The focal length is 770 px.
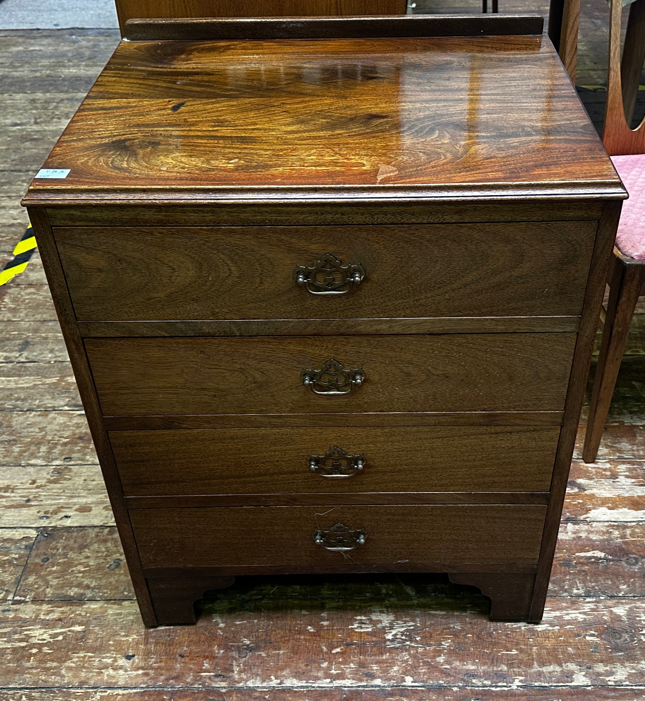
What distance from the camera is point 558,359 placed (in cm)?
103

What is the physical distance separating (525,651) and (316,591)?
38 cm

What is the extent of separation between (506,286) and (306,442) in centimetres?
37

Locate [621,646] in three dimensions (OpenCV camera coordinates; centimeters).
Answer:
(50, 50, 130)

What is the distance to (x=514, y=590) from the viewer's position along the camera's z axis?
1.30 meters

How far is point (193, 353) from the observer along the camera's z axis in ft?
3.40

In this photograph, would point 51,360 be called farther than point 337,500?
Yes

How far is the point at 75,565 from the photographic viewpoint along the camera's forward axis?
1.47 metres

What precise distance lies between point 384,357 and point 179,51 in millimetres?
614

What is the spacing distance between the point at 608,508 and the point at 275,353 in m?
0.86

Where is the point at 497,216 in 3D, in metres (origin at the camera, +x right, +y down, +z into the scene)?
(0.21, -0.16, 0.91)

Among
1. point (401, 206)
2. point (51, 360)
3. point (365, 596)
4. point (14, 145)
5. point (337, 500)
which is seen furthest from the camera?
point (14, 145)

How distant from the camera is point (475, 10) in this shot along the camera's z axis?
12.2ft

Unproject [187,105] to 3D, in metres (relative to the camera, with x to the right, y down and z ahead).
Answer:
(-0.19, -0.35, 1.09)

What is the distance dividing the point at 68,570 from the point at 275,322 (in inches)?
30.1

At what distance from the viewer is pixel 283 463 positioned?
1151 mm

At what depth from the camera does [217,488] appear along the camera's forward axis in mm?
1179

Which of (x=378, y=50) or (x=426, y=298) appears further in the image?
(x=378, y=50)

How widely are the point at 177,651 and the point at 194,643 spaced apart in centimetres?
3

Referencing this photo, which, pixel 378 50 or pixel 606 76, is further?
pixel 606 76

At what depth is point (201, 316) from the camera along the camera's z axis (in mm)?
1002

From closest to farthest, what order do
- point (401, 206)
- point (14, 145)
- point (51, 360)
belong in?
point (401, 206)
point (51, 360)
point (14, 145)

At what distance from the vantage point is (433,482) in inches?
45.9
